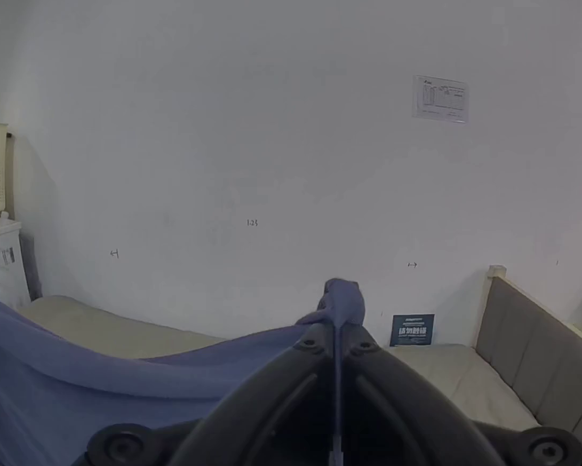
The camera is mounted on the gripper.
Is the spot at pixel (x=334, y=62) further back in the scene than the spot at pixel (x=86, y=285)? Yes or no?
No.
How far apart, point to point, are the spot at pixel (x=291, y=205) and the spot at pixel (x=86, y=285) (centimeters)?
The distance is about 108.1 centimeters.
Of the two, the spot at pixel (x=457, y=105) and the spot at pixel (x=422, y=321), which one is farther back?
The spot at pixel (x=422, y=321) is farther.
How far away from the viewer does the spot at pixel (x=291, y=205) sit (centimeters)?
Looks like 107.7 centimeters.
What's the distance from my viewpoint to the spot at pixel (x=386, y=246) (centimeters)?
Close to 107.1 centimeters.
